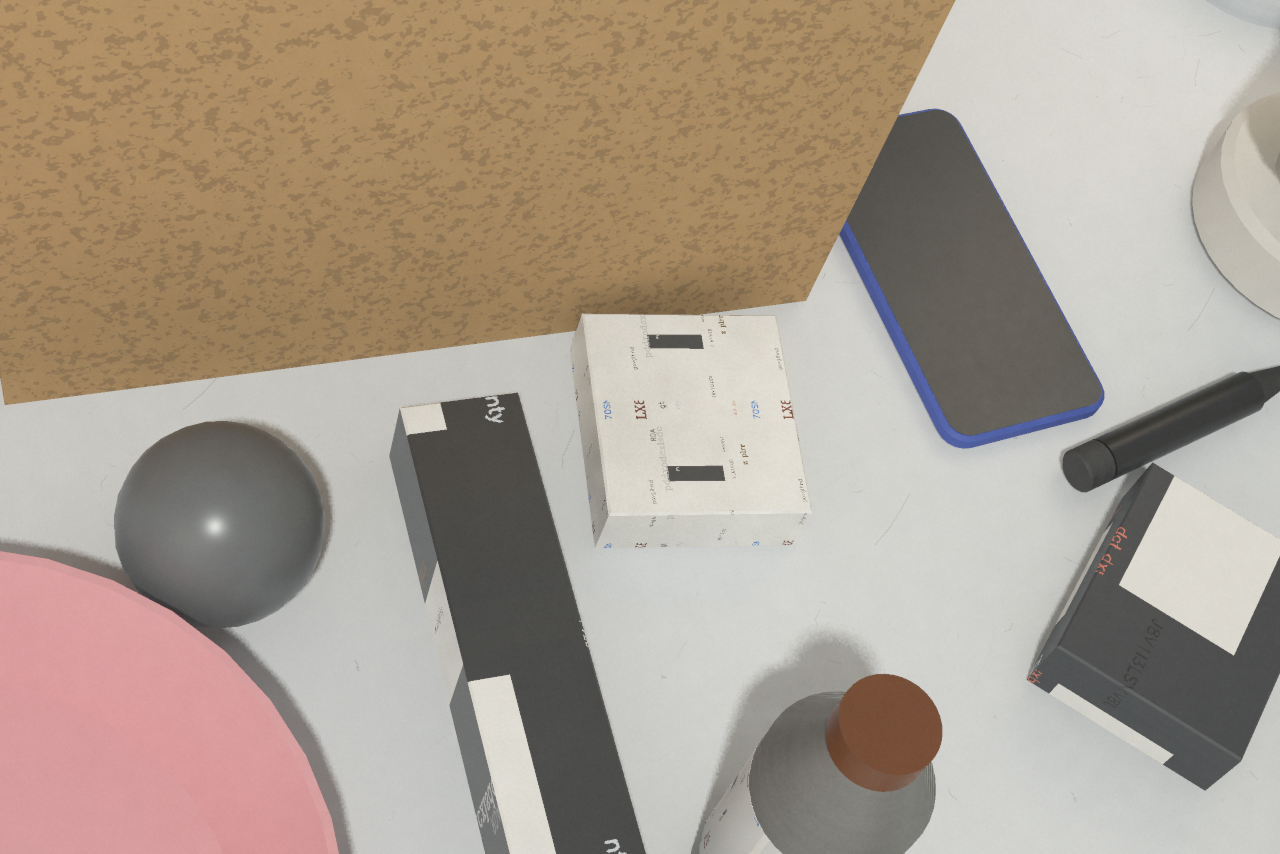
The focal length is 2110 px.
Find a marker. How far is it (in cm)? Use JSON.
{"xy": [1169, 428], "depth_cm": 80.0}
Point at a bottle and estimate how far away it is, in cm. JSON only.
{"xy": [835, 776], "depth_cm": 59.1}
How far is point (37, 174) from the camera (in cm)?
61.8
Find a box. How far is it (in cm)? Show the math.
Location: (1172, 629)
Endpoints: (1117, 735), (1247, 520)
Size in the image = √((1247 − 1117)² + (735 − 520)²) = 251 px
Physical size ≈ 9.5 cm
Distance from the camera = focal length × physical size ÷ size in the image = 2110 × 9.5 ÷ 251 = 79.9 cm
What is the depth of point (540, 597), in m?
0.688
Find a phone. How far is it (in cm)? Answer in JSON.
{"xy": [963, 291], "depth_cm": 82.4}
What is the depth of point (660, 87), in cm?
66.6
